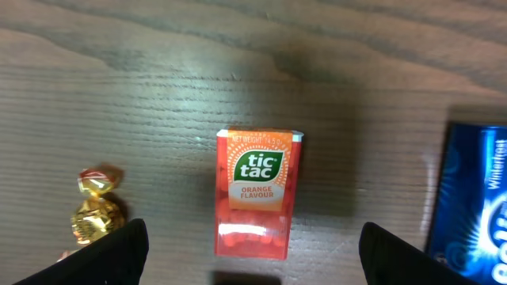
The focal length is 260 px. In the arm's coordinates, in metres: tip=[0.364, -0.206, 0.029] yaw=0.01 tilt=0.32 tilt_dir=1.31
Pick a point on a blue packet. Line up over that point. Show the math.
Blue packet: at (475, 197)
Where the gripper would land: (247, 209)
Error right in the picture ≈ 0.097 m
Error up in the picture ≈ 0.010 m
Picture right, in the arm's axes = (cos(yaw), sin(yaw)) = (cos(0.01), sin(0.01)) = (1.000, 0.010)
Picture up, in the arm's axes = (-sin(yaw), cos(yaw)) = (-0.010, 1.000)
Move = error right × picture right + error up × picture up = 0.097 × (1.000, 0.010) + 0.010 × (-0.010, 1.000) = (0.097, 0.011) m
New position = tip + move = (0.364, -0.206) + (0.097, 0.011) = (0.461, -0.195) m
Length of the move = √(0.097² + 0.011²) = 0.098 m
Lined up already (within 0.02 m)? 0.098 ≥ 0.02, so no
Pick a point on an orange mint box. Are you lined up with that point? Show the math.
Orange mint box: at (257, 194)
Where the gripper would land: (247, 209)
Error right in the picture ≈ 0.005 m
Error up in the picture ≈ 0.008 m
Picture right, in the arm's axes = (cos(yaw), sin(yaw)) = (cos(0.01), sin(0.01)) = (1.000, 0.010)
Picture up, in the arm's axes = (-sin(yaw), cos(yaw)) = (-0.010, 1.000)
Move = error right × picture right + error up × picture up = 0.005 × (1.000, 0.010) + 0.008 × (-0.010, 1.000) = (0.005, 0.008) m
New position = tip + move = (0.364, -0.206) + (0.005, 0.008) = (0.369, -0.198) m
Length of the move = √(0.005² + 0.008²) = 0.009 m
Lined up (within 0.02 m)? 0.009 < 0.02, so yes
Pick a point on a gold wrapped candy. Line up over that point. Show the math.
Gold wrapped candy: at (97, 207)
Where the gripper would land: (247, 209)
Error right in the picture ≈ -0.073 m
Error up in the picture ≈ -0.001 m
Picture right, in the arm's axes = (cos(yaw), sin(yaw)) = (cos(0.01), sin(0.01)) = (1.000, 0.010)
Picture up, in the arm's axes = (-sin(yaw), cos(yaw)) = (-0.010, 1.000)
Move = error right × picture right + error up × picture up = -0.073 × (1.000, 0.010) + (-0.001) × (-0.010, 1.000) = (-0.073, -0.002) m
New position = tip + move = (0.364, -0.206) + (-0.073, -0.002) = (0.291, -0.208) m
Length of the move = √((-0.073)² + (-0.002)²) = 0.073 m
Lined up already (within 0.02 m)? 0.073 ≥ 0.02, so no
